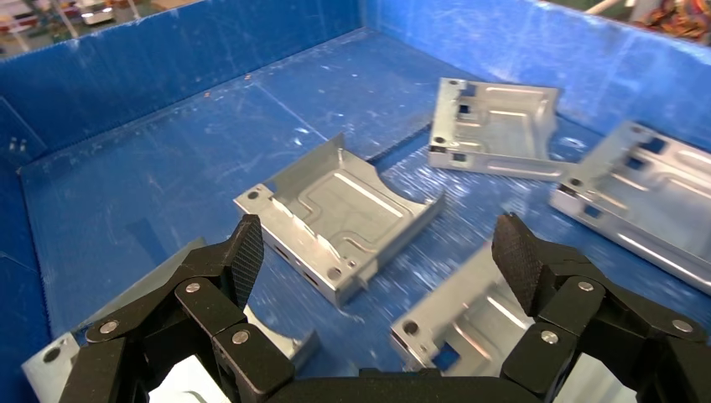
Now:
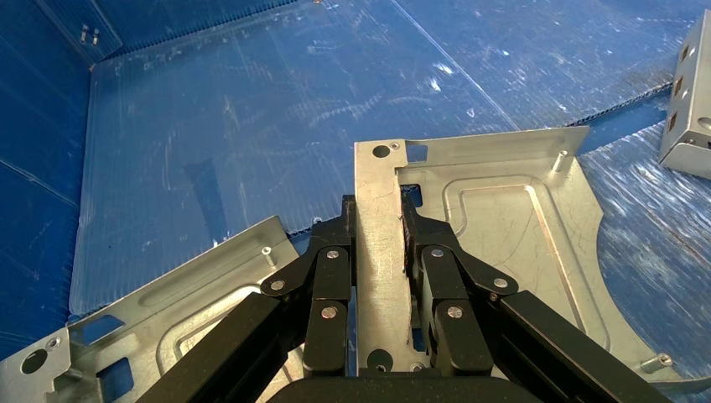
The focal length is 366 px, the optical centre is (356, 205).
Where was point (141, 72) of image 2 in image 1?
[69, 166]
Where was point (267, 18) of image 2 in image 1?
[169, 112]
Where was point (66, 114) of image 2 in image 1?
[11, 207]
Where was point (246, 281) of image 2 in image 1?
hidden
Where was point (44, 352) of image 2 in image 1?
[57, 348]
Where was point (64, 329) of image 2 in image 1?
[68, 333]
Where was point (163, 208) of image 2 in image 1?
[114, 256]
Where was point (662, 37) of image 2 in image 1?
[431, 93]
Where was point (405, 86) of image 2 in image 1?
[277, 145]
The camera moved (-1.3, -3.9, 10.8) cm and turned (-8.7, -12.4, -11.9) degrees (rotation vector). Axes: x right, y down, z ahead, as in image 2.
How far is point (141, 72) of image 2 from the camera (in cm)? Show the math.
Same point in image 1: (69, 166)
Lens distortion: small
With the camera's turn undone = (69, 166) rotated by (8.7, 12.4, 11.9) degrees = (189, 71)
Disparity in x = 189 − 141 = 48 px
Pixels from centre = 189 − 356 = -167 px
Depth = (focal length × move right − pixels from centre × move ahead) ÷ disparity = (366 × (-1.3) − (-167) × 10.8) ÷ 48 = (-475.8 − (-1803.6)) ÷ 48 = 1327.8 ÷ 48 = 27.7 cm
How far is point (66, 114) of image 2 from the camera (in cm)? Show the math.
Same point in image 1: (11, 207)
Lens distortion: small
With the camera's turn undone = (11, 207) rotated by (8.7, 12.4, 11.9) degrees = (142, 100)
Disparity in x = 142 − 66 = 76 px
Pixels from centre = 142 − 356 = -214 px
Depth = (focal length × move right − pixels from centre × move ahead) ÷ disparity = (366 × (-1.3) − (-214) × 10.8) ÷ 76 = (-475.8 − (-2311.2)) ÷ 76 = 1835.4 ÷ 76 = 24.2 cm
